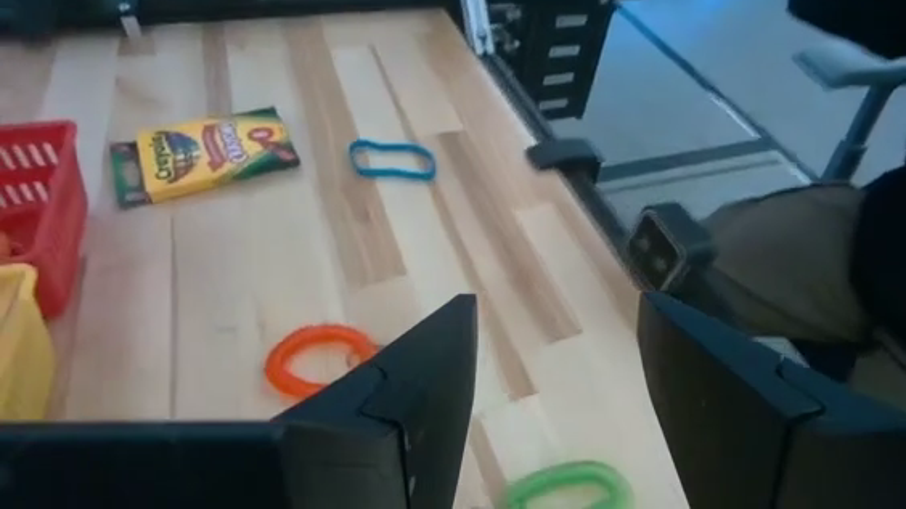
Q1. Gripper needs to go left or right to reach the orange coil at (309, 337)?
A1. left

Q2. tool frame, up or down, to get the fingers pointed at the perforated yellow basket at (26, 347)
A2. down

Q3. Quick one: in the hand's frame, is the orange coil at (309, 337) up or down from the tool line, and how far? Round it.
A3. down: 10 centimetres

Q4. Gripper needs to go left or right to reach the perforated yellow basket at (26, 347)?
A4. left

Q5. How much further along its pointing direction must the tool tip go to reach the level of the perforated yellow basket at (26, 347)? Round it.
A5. 9 centimetres

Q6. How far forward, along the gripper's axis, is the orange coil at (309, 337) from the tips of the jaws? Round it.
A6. 15 centimetres

